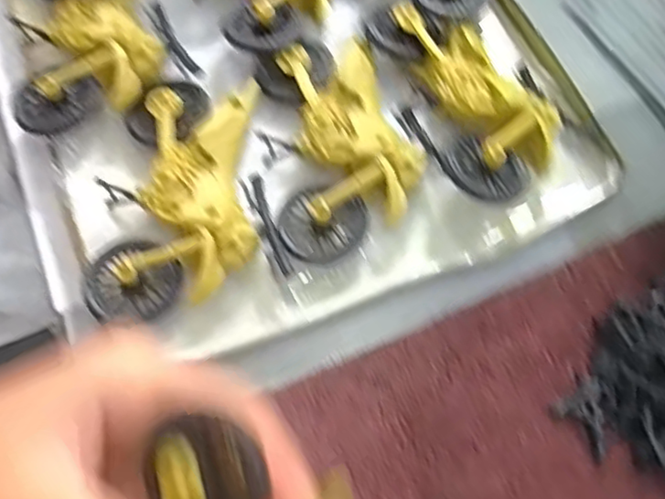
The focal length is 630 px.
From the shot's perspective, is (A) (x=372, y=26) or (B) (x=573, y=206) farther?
(A) (x=372, y=26)

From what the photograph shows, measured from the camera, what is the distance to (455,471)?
247 mm

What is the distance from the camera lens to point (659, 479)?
0.242m

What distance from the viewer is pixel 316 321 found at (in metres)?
0.261

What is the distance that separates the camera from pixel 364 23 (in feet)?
1.006

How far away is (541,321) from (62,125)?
0.742 feet

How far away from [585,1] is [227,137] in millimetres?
201

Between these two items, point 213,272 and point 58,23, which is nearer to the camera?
point 213,272

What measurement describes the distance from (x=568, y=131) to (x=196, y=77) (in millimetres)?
174

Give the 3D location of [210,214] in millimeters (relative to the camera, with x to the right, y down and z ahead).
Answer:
(-49, -14, 256)

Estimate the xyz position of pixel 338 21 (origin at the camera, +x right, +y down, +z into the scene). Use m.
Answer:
(0.003, -0.113, 0.314)

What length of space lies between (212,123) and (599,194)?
17.3 cm

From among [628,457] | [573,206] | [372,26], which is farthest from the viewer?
[372,26]

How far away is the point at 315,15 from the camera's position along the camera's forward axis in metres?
0.311

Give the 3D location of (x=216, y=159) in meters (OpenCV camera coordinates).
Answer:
(-0.050, -0.039, 0.275)

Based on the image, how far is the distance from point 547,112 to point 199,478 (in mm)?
217

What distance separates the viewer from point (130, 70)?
28.6cm

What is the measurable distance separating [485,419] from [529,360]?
31mm

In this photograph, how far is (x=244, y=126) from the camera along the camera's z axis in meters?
0.287

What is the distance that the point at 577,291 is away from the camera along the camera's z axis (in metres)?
0.274

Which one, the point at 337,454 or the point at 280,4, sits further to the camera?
the point at 280,4

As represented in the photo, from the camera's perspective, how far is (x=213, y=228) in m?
0.253

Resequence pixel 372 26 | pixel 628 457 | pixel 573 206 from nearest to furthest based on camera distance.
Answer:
pixel 628 457 → pixel 573 206 → pixel 372 26
